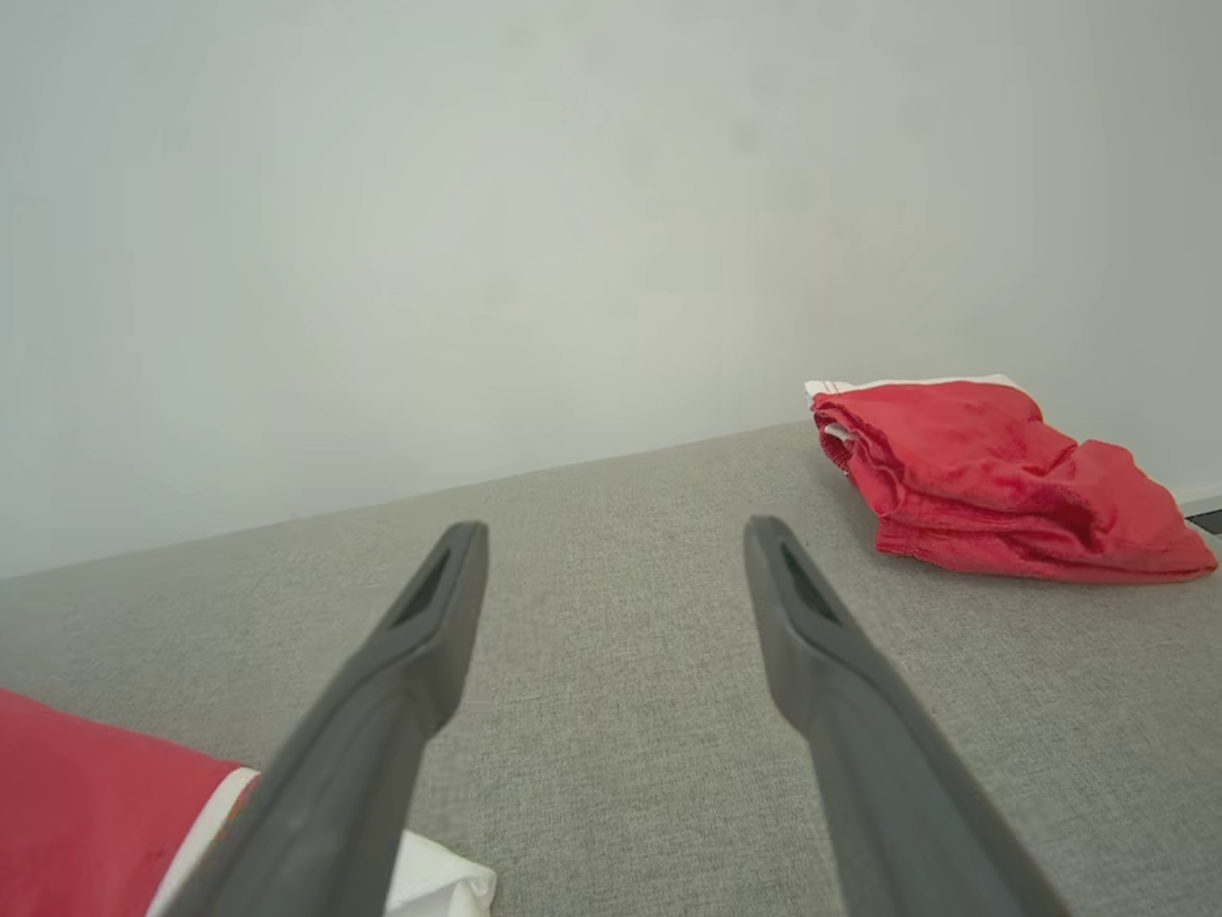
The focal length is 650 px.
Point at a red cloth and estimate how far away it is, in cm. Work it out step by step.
Pixel: (997, 500)
Endpoints: (837, 464), (1169, 495)
Span in pixels = sqrt((1169 - 837)**2 + (495 - 464)**2) = 333 px
Physical span ~ 14.8 cm
Distance from the camera = focal length * physical span / span in pixels = 650 * 14.8 / 333 = 28.9 cm
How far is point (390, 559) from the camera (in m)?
0.380
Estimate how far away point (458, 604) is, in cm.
9.1
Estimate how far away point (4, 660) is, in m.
0.344
